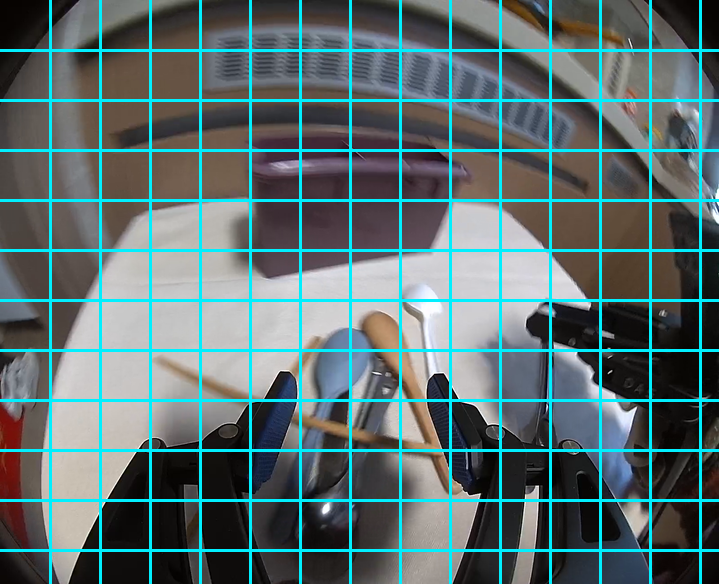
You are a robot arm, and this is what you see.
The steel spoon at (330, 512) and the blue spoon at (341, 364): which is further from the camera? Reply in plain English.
Looks like the blue spoon.
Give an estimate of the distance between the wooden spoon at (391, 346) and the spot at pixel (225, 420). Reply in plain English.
Straight line: 124 mm.
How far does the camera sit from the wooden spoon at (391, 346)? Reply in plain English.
Estimated at 196 mm.
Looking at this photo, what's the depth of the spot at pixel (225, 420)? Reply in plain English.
Maybe 145 mm.
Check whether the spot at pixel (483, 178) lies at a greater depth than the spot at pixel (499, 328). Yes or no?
Yes.
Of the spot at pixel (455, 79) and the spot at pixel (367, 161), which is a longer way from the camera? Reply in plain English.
The spot at pixel (455, 79) sits farther back.
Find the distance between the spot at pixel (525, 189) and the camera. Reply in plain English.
I'd say 423 mm.
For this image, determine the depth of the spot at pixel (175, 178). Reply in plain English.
284 mm from the camera.
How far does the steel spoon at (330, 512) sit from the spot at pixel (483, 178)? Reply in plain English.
They're about 480 mm apart.
